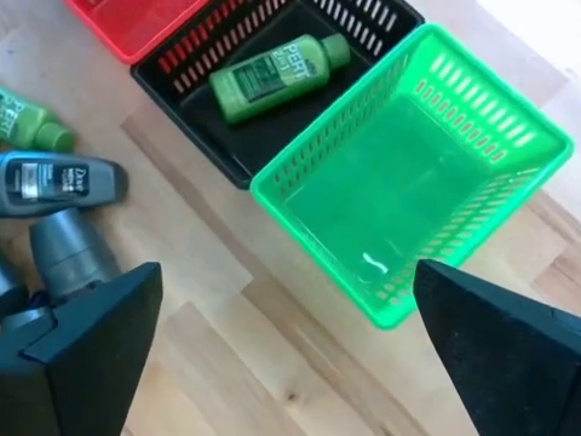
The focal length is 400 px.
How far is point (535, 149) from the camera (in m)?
0.235
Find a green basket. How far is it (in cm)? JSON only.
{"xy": [505, 139], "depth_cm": 24.8}
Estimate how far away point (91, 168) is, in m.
0.271
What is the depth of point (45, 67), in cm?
31.3
